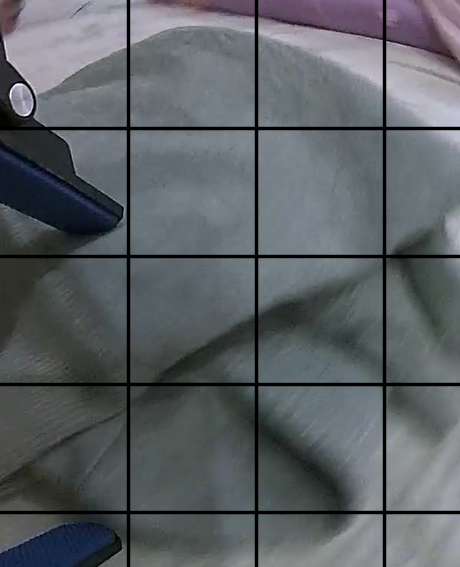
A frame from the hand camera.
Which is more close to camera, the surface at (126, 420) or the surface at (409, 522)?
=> The surface at (409, 522) is the nearer one.
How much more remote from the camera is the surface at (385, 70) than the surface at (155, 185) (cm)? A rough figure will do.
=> Around 33 centimetres deeper.
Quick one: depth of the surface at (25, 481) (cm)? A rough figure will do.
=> The surface at (25, 481) sits about 11 centimetres away.
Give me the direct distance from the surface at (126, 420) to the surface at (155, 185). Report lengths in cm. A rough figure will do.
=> About 7 centimetres.
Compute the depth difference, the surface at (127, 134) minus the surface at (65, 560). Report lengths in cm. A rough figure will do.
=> Around 7 centimetres deeper.
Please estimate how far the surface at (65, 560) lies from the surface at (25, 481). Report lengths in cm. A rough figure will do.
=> Roughly 4 centimetres.
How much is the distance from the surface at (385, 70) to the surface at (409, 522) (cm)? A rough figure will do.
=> Roughly 50 centimetres.
